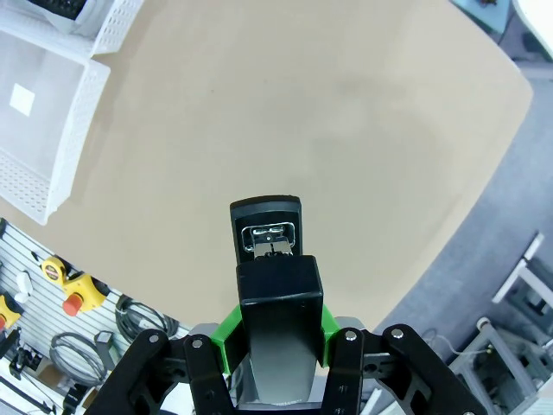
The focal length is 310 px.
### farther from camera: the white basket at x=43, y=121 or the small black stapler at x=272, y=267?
the white basket

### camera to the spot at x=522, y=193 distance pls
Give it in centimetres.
135.0 centimeters

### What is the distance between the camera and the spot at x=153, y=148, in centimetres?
36.2 centimeters

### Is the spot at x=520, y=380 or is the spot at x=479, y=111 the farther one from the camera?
the spot at x=520, y=380

